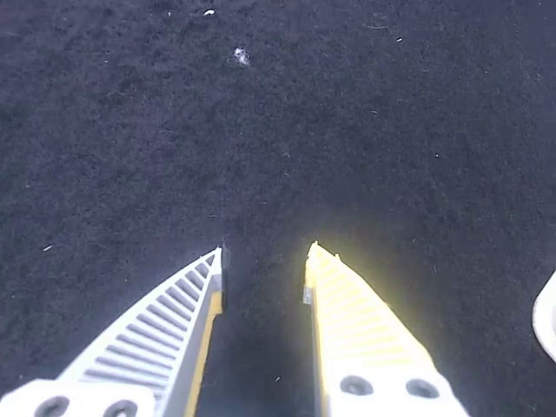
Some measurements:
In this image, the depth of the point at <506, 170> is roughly 223 mm.
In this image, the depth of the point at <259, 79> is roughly 196 mm.
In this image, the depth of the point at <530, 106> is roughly 247 mm.
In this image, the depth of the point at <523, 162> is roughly 229 mm.
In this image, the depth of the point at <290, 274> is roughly 168 mm.
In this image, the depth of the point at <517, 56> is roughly 261 mm.
